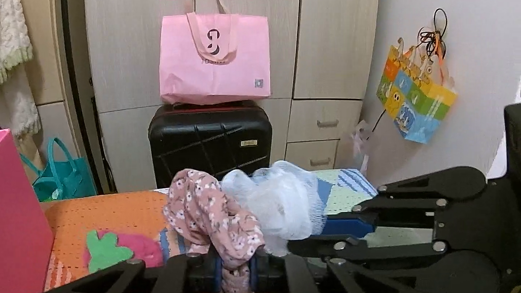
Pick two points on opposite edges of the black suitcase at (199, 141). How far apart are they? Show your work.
Real span ~ 34.8 cm
Edge pixels: (151, 148), (271, 131)
Span in pixels = sqrt((271 - 151)**2 + (148 - 131)**2) = 121 px
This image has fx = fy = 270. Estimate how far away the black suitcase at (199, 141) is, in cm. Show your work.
Distance from the camera = focal length * real span / span in pixels = 270 * 34.8 / 121 = 77.7 cm
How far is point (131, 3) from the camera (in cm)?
65.9
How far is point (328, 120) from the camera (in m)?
1.060
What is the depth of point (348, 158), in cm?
109.3
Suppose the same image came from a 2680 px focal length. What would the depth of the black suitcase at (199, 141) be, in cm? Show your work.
Distance from the camera = focal length * real span / span in pixels = 2680 * 34.8 / 121 = 770.8 cm
